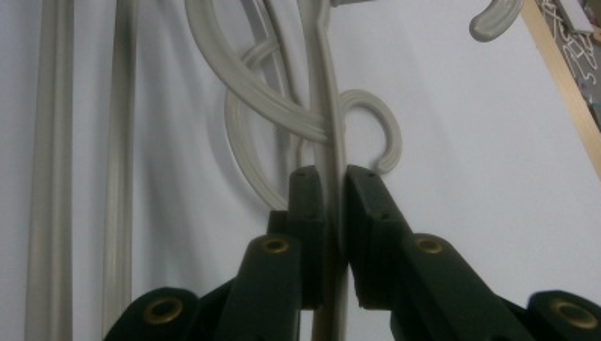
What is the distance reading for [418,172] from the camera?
256 millimetres

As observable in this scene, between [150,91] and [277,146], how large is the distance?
82 millimetres

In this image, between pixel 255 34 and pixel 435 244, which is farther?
pixel 255 34

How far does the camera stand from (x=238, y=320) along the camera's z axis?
0.049 m

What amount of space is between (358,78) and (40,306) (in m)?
0.235

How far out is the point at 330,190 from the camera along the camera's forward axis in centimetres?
9.3

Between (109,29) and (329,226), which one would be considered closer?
(329,226)

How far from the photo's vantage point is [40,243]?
0.150 metres

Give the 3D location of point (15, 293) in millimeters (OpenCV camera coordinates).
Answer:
(-125, 54, 144)

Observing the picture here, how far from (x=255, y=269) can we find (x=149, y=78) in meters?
0.172

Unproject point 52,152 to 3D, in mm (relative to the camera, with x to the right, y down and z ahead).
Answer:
(-124, -9, 163)

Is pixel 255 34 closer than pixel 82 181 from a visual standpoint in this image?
No

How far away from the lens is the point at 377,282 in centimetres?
7.7

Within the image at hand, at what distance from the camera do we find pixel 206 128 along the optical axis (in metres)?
0.200

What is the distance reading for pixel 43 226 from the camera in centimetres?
15.2

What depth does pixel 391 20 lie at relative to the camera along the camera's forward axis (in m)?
0.290

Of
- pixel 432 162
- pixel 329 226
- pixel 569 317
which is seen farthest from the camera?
pixel 432 162

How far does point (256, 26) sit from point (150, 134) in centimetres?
10.8

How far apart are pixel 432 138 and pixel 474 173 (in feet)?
0.165

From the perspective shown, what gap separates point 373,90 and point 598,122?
6.618 feet

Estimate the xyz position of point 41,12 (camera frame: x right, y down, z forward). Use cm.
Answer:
(-14.3, -8.7, 18.0)

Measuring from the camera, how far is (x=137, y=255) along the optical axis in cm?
16.8

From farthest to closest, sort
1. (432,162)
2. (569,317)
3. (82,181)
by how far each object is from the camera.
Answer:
(432,162) → (82,181) → (569,317)
